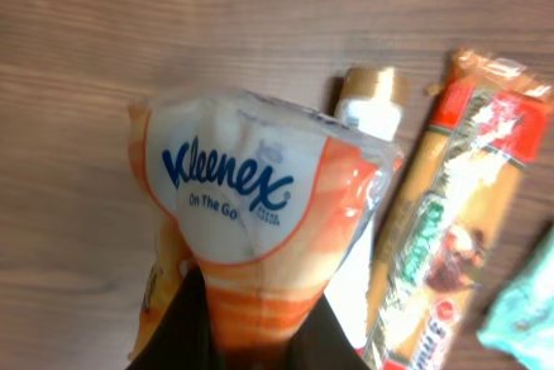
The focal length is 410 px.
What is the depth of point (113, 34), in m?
0.341
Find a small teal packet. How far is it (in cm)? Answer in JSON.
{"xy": [550, 308], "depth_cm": 33.7}
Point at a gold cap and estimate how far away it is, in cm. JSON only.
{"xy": [371, 84], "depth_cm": 30.6}
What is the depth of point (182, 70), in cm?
34.5
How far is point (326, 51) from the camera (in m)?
0.352
